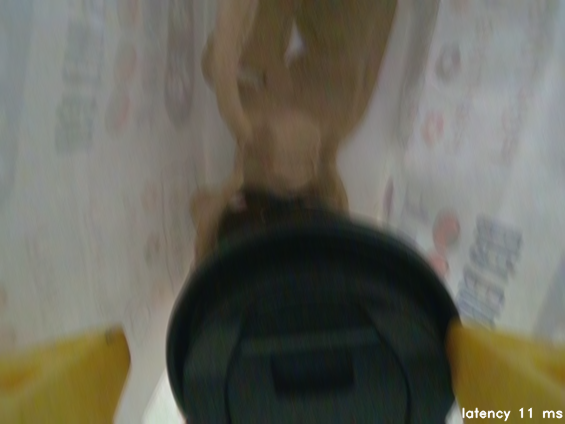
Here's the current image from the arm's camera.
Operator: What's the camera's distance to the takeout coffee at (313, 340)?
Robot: 8.4cm
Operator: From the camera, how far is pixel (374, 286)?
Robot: 8.4cm
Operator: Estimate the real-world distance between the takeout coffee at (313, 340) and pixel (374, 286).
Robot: 2.0cm
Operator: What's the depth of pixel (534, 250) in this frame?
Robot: 14.8cm
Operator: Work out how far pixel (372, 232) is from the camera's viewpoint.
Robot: 9.5cm
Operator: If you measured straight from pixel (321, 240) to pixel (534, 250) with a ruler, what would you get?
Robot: 11.2cm
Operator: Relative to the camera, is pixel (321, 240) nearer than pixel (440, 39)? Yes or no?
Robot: yes
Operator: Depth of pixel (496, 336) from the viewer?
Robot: 8.0cm
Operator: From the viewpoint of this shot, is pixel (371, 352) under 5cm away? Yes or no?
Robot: no
